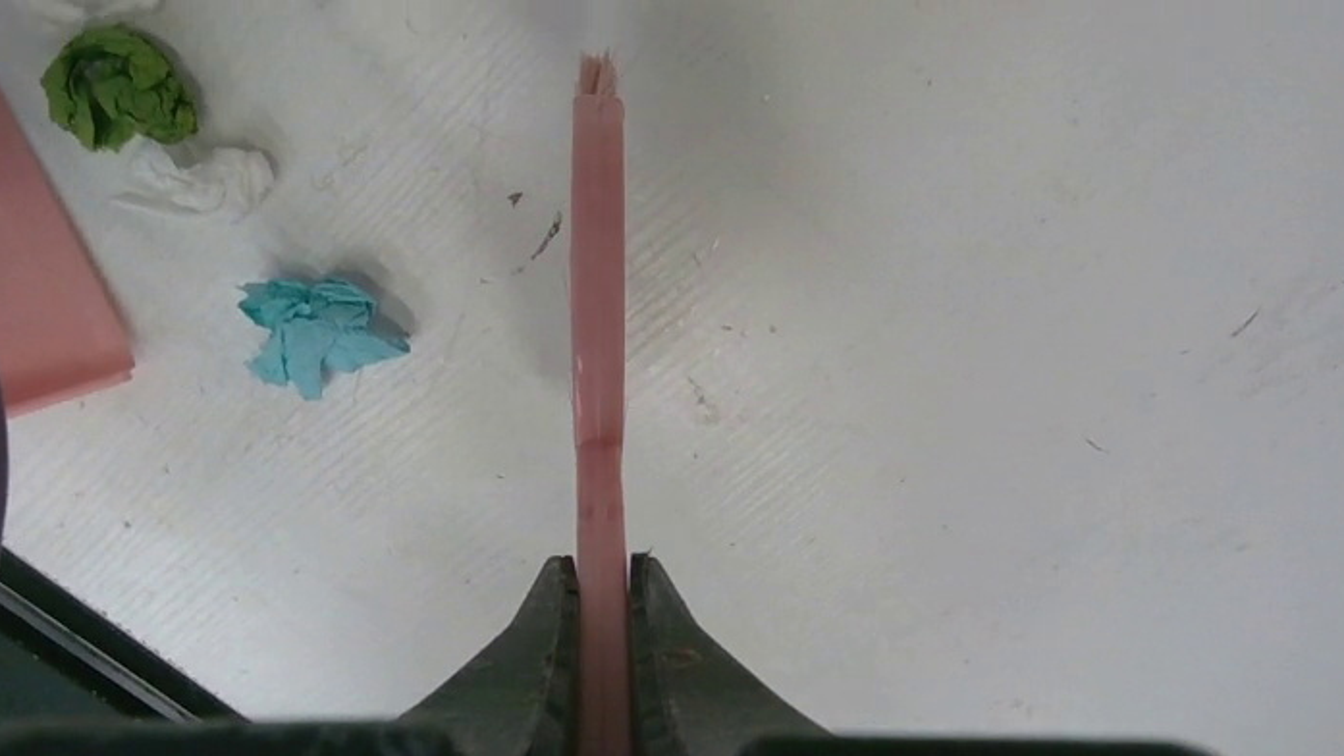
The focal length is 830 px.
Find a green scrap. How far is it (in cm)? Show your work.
Location: (116, 95)
Edge pixels: (46, 94), (180, 80)
Apparent size = √((180 - 46)² + (94 - 80)²) = 135 px
Physical size ≈ 3.7 cm
Distance = focal length × physical size / apparent size = 830 × 3.7 / 135 = 22.7 cm
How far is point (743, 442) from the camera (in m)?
0.314
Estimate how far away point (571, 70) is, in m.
0.254
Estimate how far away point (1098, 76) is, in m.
0.267
